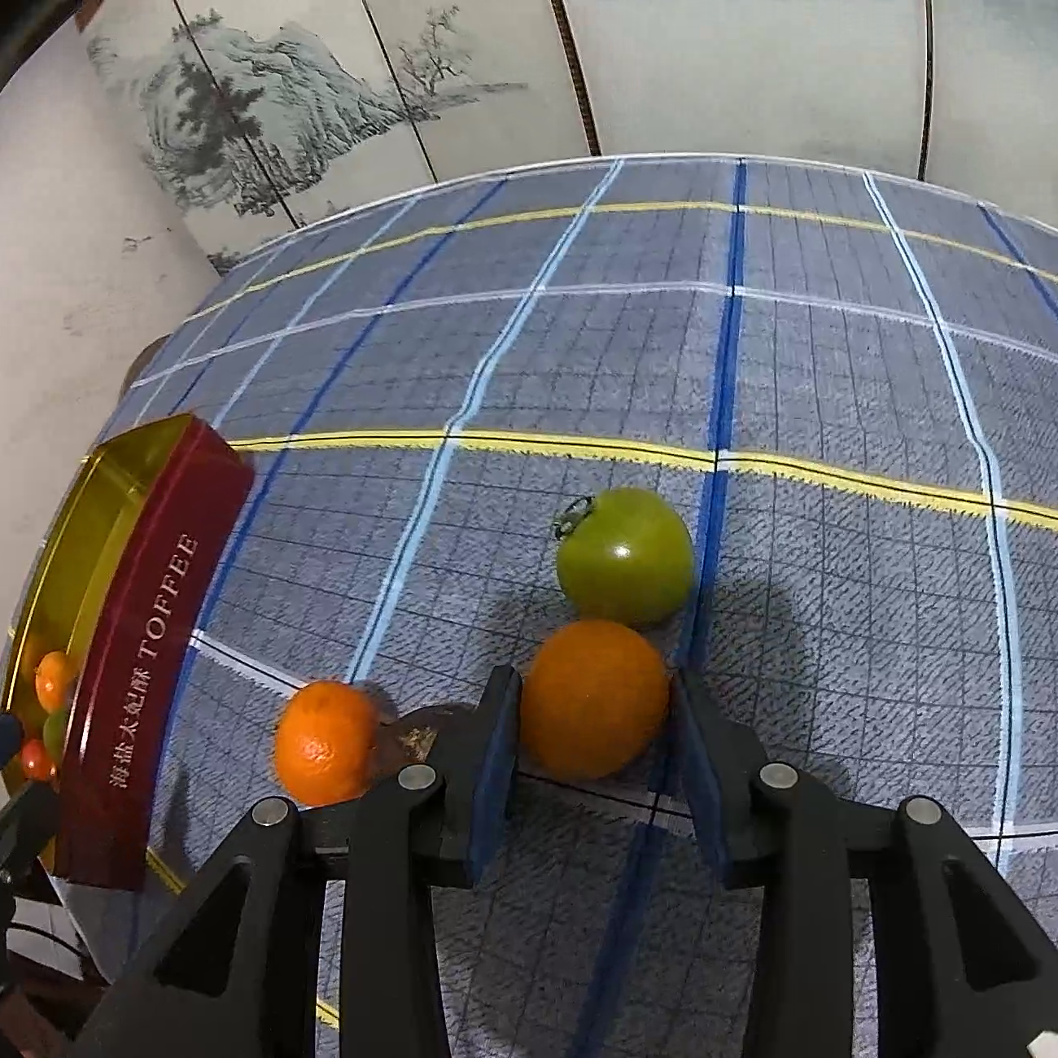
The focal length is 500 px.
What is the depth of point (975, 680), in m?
0.110
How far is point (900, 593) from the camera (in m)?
0.128
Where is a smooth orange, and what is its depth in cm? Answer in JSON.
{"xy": [593, 703], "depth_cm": 9.9}
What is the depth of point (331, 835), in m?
0.064
